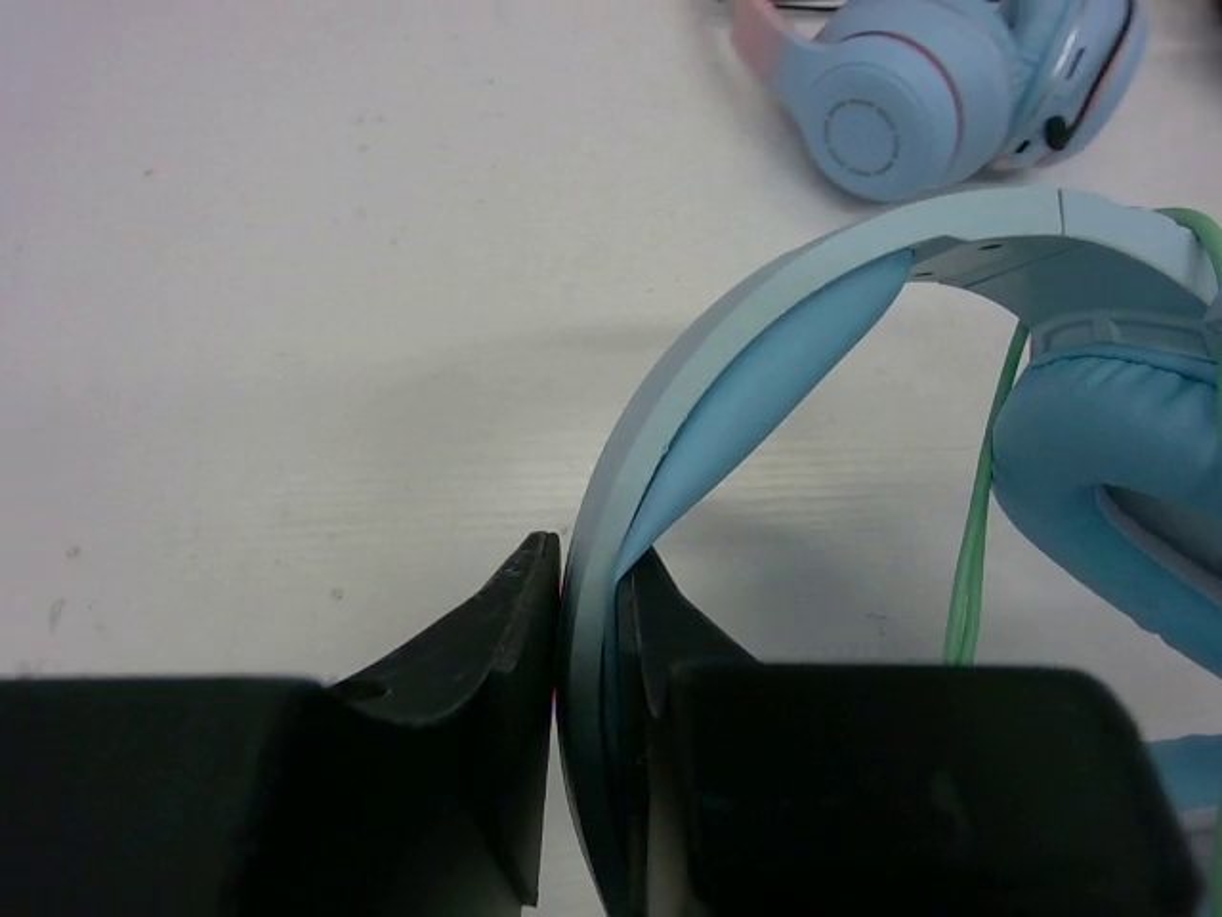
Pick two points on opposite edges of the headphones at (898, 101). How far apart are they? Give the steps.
Real span ≈ 13.3 cm
Endpoints: (779, 101), (1119, 101)
Span in pixels = 1119 - 779 = 340 px
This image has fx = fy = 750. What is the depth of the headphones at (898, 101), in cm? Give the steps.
Depth = focal length * real span / span in pixels = 750 * 13.3 / 340 = 29.3 cm
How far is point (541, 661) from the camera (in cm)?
11.3
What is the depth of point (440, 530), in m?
0.28
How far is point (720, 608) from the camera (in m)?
0.29
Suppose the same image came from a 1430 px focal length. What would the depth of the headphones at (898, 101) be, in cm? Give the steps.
Depth = focal length * real span / span in pixels = 1430 * 13.3 / 340 = 55.9 cm
